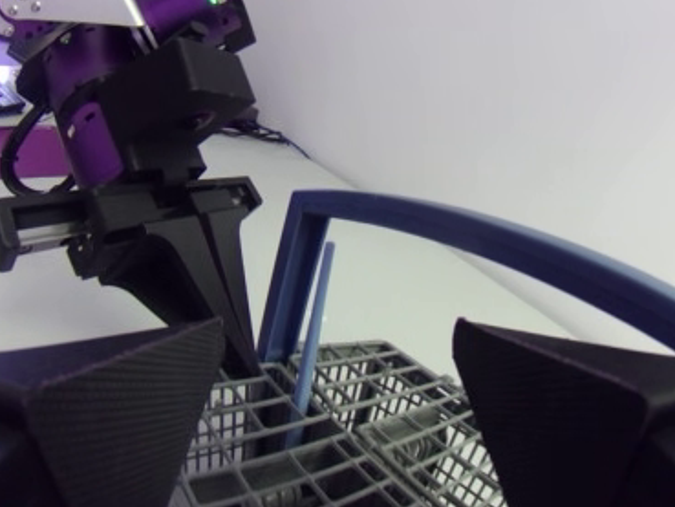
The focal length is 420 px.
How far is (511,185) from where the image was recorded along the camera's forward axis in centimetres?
65.5

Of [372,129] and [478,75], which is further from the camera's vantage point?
[372,129]

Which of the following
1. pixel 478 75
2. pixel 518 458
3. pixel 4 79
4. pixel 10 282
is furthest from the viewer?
pixel 4 79

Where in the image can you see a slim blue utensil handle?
(317, 317)

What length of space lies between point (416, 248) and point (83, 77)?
602mm

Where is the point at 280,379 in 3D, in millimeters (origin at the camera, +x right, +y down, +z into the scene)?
(-27, 60, 190)

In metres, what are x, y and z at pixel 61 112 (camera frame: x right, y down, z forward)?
(-0.135, -0.066, 0.161)

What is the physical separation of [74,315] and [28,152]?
40.0cm

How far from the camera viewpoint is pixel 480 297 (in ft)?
1.997

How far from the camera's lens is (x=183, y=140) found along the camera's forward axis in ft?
0.580

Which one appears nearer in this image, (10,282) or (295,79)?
(10,282)

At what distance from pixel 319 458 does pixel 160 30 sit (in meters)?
0.211

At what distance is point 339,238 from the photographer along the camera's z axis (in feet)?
2.076

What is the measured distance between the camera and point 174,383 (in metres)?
0.078

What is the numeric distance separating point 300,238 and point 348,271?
36.6 cm

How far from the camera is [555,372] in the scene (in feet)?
0.205

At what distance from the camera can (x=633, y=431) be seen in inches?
1.66

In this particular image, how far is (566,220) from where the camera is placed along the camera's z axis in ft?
1.958
